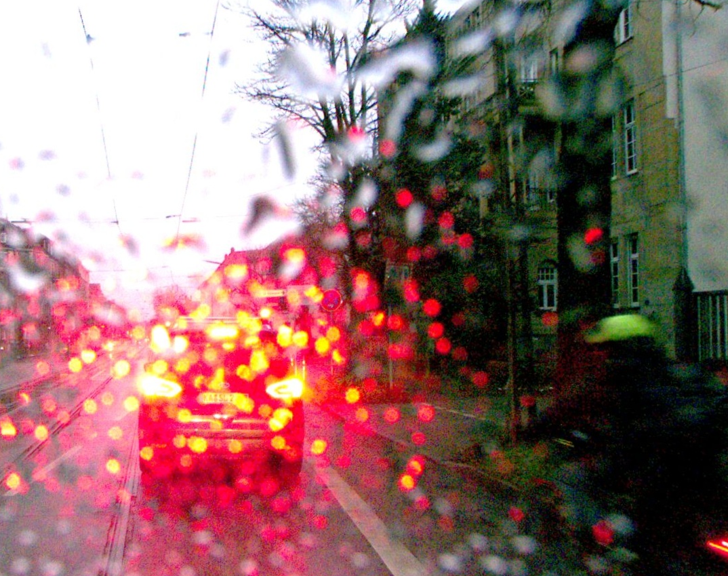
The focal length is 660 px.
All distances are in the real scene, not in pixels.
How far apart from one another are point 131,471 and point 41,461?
6.78 ft

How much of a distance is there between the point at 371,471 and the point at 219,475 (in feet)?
7.12

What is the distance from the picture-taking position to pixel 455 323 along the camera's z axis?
751 inches

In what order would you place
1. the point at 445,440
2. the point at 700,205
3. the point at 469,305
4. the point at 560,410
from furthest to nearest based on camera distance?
the point at 700,205 > the point at 469,305 > the point at 445,440 > the point at 560,410

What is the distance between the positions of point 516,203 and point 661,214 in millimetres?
14407

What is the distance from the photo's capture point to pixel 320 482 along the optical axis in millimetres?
6739

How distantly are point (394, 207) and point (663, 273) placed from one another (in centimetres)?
781

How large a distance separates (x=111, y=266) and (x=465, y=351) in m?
34.2

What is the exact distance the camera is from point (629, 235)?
23363 mm

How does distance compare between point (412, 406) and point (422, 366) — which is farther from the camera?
point (422, 366)

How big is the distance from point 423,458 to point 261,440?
10.1ft

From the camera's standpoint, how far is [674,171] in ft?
71.5

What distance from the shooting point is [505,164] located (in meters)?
9.00

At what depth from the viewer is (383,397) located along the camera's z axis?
16.0 metres

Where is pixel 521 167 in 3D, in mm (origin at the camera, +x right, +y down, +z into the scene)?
(1763, -1418, 9036)

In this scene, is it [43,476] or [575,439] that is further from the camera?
[43,476]

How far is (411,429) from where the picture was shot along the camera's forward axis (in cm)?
1167

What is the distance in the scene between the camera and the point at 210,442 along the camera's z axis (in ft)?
21.2

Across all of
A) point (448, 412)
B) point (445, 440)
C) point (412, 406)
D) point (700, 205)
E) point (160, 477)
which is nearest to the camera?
point (160, 477)

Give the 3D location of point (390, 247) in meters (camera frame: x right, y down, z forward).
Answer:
(0.59, -1.26, 22.41)

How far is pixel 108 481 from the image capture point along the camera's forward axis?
611cm

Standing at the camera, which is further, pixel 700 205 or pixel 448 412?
pixel 700 205

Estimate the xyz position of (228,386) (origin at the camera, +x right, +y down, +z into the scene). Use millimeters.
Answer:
(-1416, 1002, 6632)
